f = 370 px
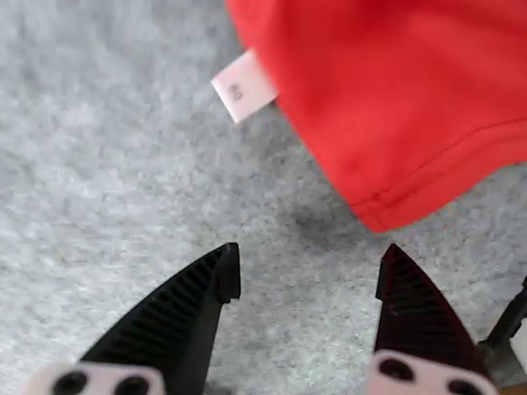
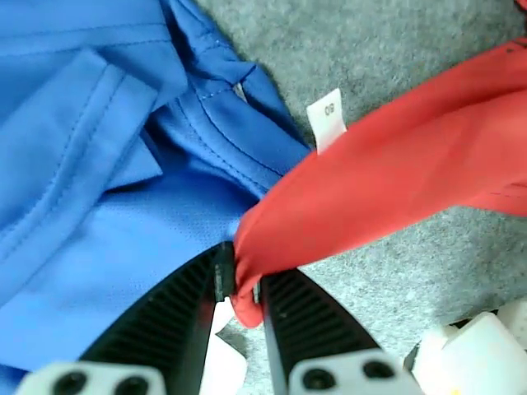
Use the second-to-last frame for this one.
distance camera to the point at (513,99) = 12 cm
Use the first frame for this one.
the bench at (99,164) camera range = 14 cm
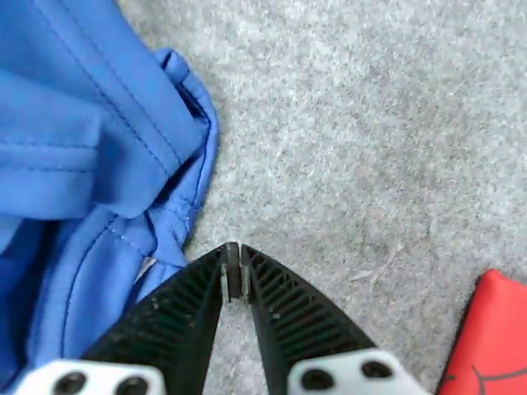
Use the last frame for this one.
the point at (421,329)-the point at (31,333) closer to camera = the point at (31,333)
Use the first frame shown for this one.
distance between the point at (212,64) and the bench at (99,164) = 6 cm
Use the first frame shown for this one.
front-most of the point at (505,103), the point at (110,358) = the point at (110,358)
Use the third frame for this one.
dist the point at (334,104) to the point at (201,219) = 7 cm
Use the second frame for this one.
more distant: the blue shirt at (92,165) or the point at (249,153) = the point at (249,153)
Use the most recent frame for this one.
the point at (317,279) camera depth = 15 cm
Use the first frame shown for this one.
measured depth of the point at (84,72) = 12 cm
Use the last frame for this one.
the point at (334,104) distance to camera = 15 cm
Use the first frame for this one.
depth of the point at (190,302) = 10 cm
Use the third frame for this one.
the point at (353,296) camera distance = 16 cm
